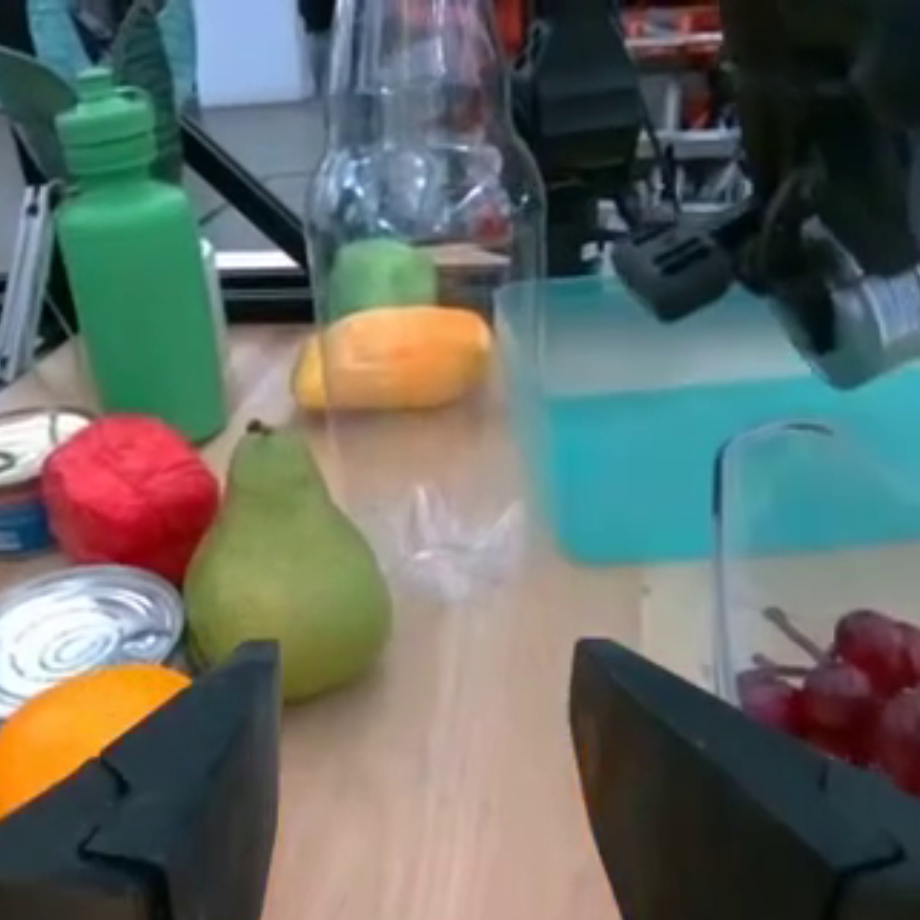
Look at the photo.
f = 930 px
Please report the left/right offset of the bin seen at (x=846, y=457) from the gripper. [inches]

Approximately 7.5 inches to the right.

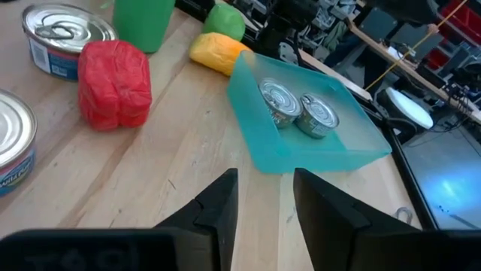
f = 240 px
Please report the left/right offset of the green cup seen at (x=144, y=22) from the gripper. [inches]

Approximately 5.5 inches to the left.

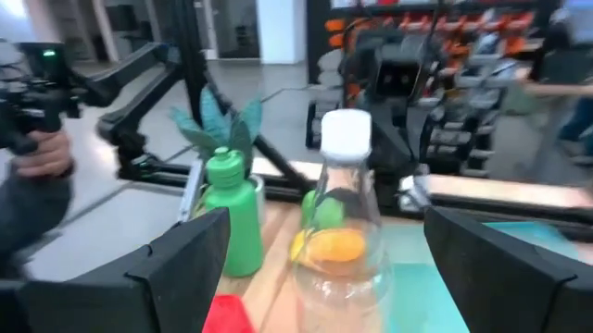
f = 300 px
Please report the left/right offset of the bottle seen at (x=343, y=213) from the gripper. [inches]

Approximately 0.7 inches to the right.

